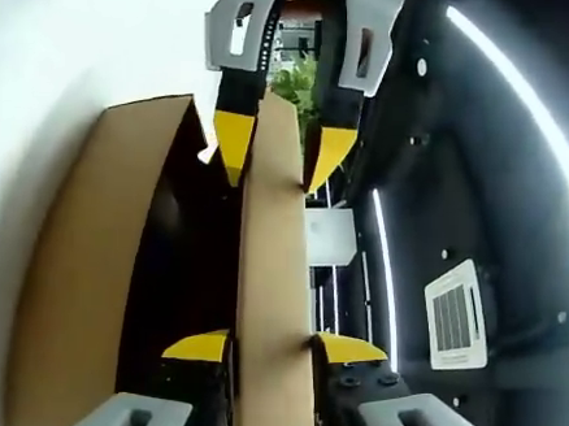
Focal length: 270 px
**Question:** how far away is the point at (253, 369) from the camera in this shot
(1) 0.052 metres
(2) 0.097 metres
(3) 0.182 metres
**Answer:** (2)

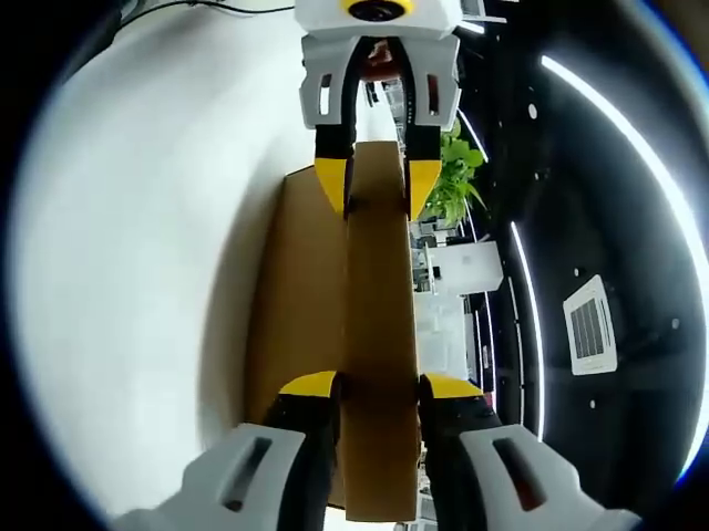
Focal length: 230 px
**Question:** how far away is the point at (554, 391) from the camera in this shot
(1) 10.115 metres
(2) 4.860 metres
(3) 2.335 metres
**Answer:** (3)

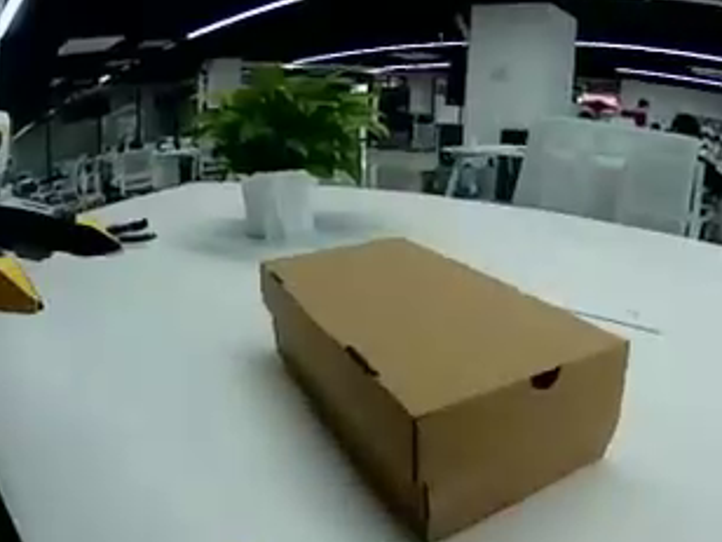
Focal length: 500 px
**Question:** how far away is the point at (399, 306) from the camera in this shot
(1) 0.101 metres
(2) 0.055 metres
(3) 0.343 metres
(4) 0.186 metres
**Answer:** (3)

